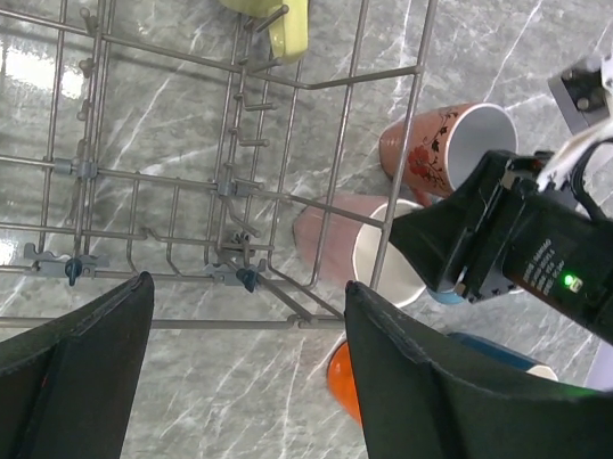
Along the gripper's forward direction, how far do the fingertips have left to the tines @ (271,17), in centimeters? 19
